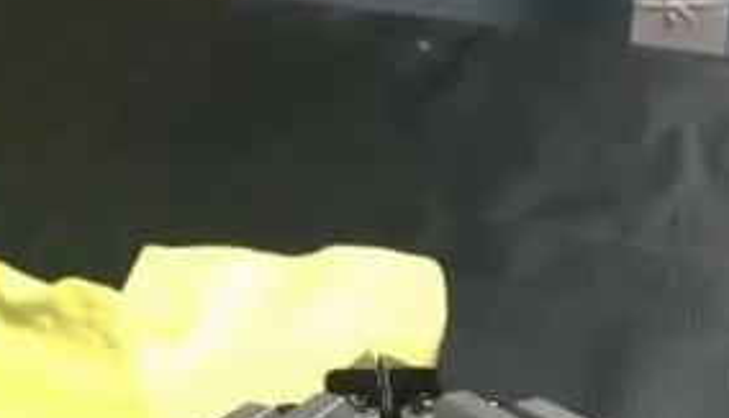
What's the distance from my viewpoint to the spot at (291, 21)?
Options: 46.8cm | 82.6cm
46.8cm

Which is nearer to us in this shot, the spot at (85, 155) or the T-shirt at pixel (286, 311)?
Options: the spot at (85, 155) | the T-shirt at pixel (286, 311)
the T-shirt at pixel (286, 311)

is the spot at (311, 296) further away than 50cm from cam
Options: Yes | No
No

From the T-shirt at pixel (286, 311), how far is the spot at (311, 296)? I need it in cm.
1.0cm

